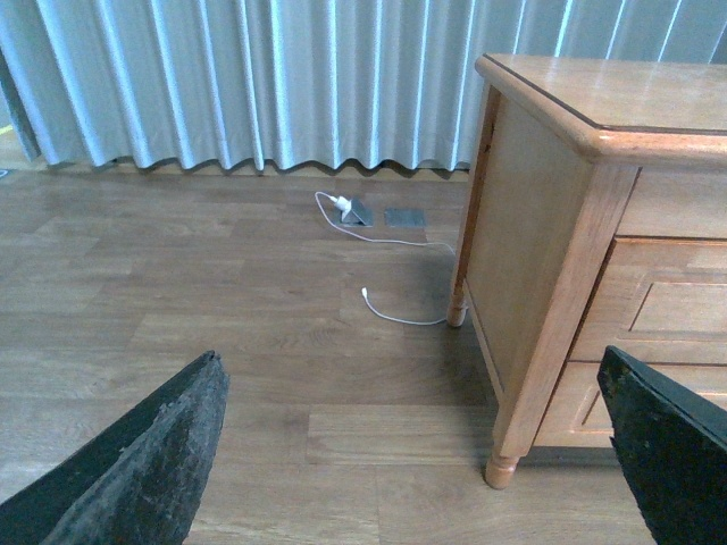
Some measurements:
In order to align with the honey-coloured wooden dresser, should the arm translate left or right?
right

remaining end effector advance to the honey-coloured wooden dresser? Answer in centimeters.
28.1 centimeters

